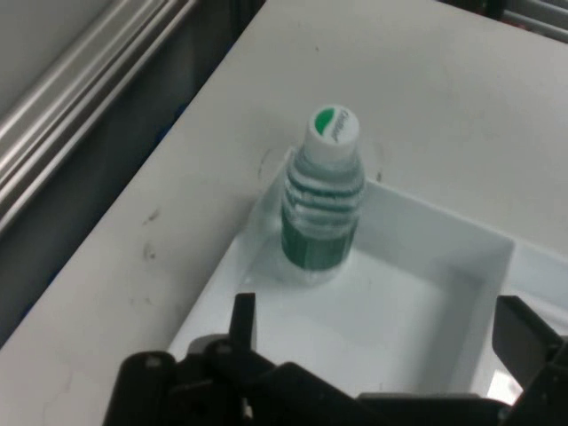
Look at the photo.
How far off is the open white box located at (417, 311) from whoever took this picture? 457 millimeters.
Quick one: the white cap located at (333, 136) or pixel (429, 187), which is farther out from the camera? Pixel (429, 187).
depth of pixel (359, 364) 435 millimeters.
